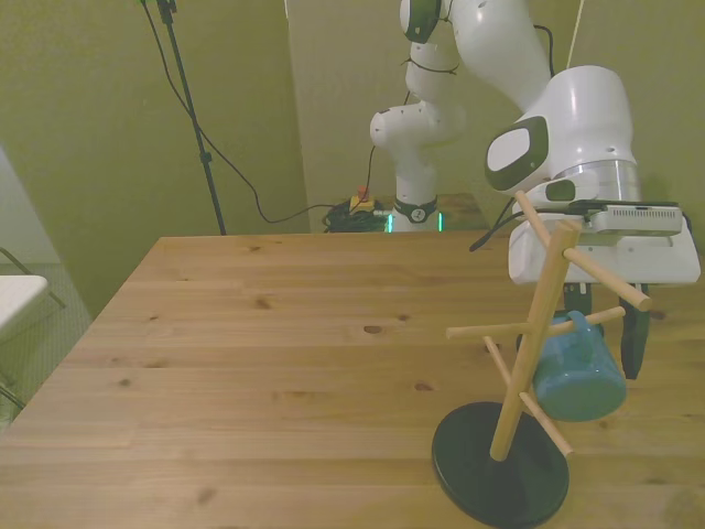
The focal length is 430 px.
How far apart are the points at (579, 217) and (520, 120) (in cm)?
14.9
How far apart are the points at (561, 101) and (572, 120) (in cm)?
3.2
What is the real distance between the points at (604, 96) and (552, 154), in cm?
7.6
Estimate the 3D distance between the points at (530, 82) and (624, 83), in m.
0.187
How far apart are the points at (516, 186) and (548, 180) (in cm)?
3.8
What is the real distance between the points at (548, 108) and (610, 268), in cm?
20.1
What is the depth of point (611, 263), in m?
0.456
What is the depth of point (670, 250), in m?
0.461
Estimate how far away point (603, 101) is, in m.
0.465
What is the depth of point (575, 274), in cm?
45.3
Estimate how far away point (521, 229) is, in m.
0.459
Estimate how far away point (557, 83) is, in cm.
50.6
